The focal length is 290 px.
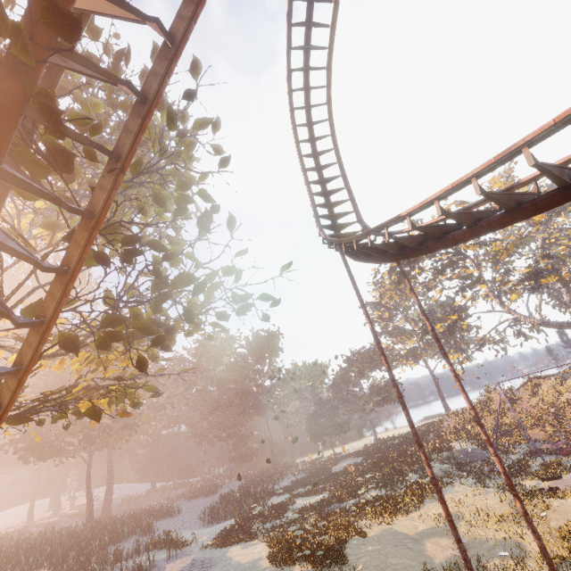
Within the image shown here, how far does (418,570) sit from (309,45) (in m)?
24.2

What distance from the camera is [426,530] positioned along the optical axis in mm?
14781

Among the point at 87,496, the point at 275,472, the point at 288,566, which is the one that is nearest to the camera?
the point at 288,566

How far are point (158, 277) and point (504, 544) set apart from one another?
17.1 metres

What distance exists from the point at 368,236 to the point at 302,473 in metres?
44.5

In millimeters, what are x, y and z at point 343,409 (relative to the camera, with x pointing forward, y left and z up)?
(60781, -12441, -26497)

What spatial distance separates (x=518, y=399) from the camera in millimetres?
35594

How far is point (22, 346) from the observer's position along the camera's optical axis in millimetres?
4609

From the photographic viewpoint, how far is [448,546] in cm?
1313

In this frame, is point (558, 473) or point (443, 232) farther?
point (558, 473)

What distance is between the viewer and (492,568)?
10930 millimetres

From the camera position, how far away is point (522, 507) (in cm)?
764

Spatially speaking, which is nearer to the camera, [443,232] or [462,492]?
[443,232]

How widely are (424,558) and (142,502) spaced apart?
65.1 meters

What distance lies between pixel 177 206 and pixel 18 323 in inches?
123

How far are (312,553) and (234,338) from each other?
2623 inches

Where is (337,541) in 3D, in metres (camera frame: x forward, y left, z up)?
(15.68, -2.87, -14.04)

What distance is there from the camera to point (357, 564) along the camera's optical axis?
12.9m

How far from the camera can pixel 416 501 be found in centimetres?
1764

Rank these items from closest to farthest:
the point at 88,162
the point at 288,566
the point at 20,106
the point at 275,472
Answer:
the point at 20,106 → the point at 88,162 → the point at 288,566 → the point at 275,472

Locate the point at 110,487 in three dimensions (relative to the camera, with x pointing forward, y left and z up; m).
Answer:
(47.06, 28.90, -33.31)

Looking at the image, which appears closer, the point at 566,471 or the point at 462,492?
the point at 462,492

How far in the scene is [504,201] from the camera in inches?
233
